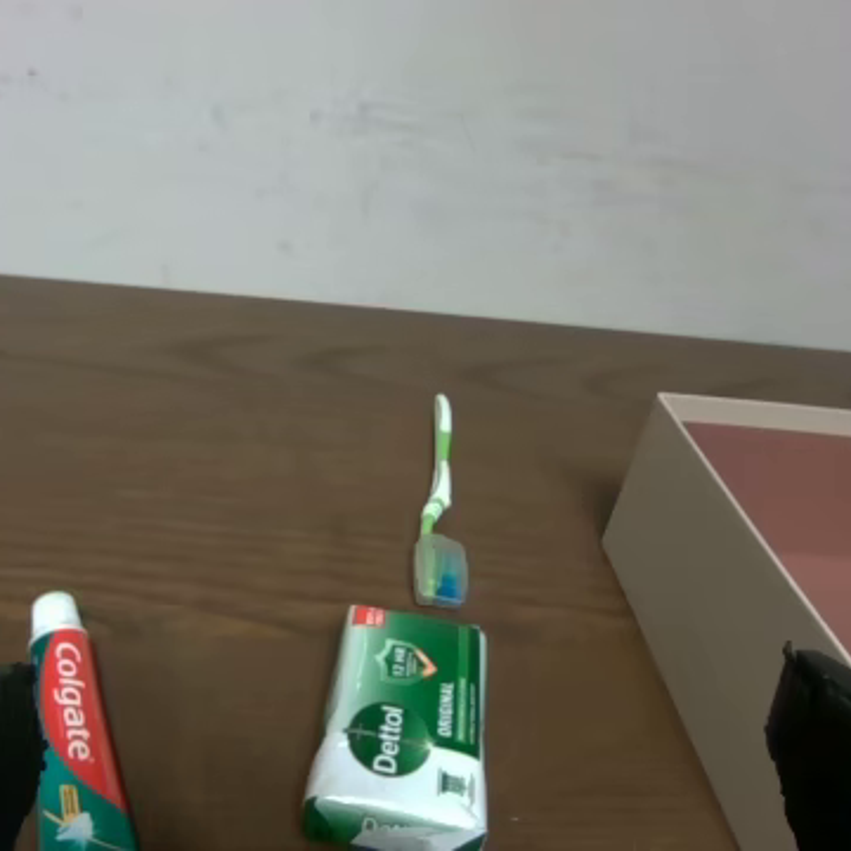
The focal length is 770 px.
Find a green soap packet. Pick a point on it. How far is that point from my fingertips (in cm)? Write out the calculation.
Where the fingertips would meet: pixel (385, 698), depth ≈ 9.5 cm
Green soap packet: pixel (398, 767), depth ≈ 24.3 cm
Forward = object depth − fingertip depth = 24.3 − 9.5 = 14.8 cm
Right of the fingertips ≈ 0.3 cm
Down from the fingertips ≈ 7.4 cm
Total distance = √(forward² + right² + down²) = √(14.8² + 0.3² + 7.4²) = 16.5 cm
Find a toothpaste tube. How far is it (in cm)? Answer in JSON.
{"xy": [83, 800], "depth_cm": 23.2}
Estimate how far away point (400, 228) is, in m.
0.59
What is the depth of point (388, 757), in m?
0.25
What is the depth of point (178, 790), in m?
0.26
